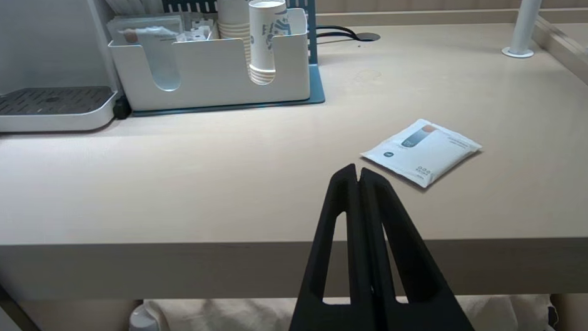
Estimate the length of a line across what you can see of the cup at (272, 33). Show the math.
True span ≈ 5.6 cm
Endpoints: (250, 34), (289, 33)
Span in the image = √((289 − 250)² + (34 − 33)²) = 39 px
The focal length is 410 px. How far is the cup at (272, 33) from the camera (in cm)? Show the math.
Depth = focal length × true span / span in the image = 410 × 5.6 / 39 = 58.9 cm
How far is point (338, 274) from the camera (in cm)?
42.3
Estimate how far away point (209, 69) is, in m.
0.587
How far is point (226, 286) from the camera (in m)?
0.443
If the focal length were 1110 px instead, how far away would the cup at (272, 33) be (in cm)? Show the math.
Depth = focal length × true span / span in the image = 1110 × 5.6 / 39 = 159.4 cm
